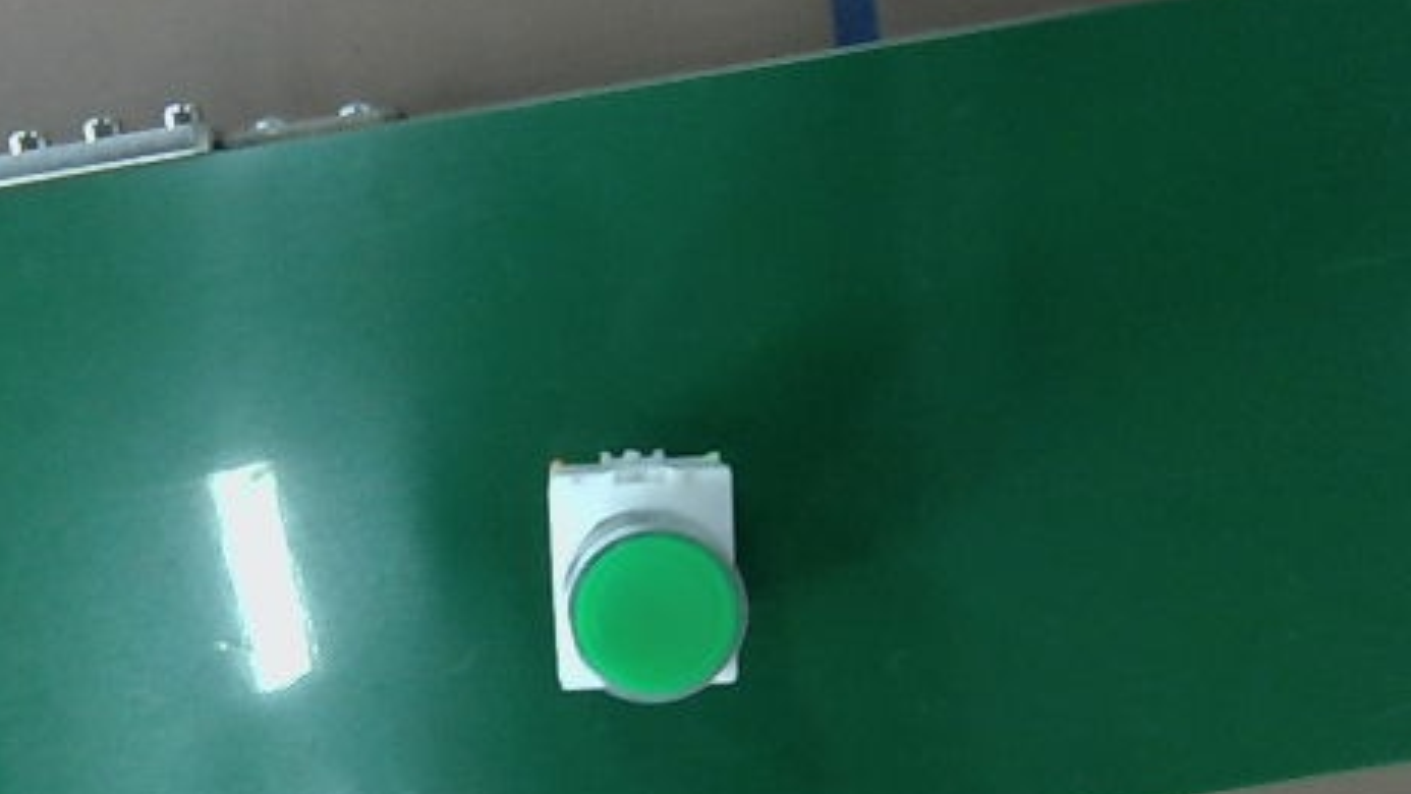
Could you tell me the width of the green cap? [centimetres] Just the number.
2.6
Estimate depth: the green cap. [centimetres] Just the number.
21.7
